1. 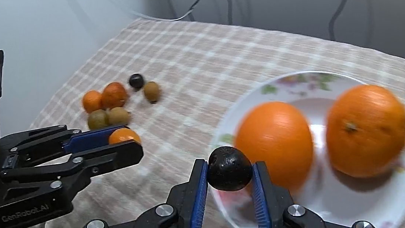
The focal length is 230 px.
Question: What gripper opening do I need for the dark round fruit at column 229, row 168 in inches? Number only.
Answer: 0.9

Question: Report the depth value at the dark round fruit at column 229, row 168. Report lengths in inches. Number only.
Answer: 4.3

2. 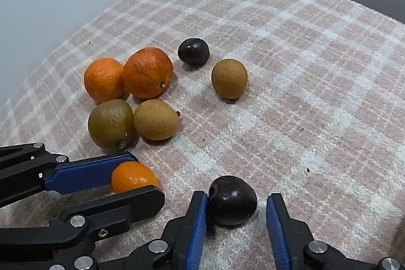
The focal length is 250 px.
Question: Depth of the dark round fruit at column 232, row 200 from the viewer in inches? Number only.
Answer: 4.3

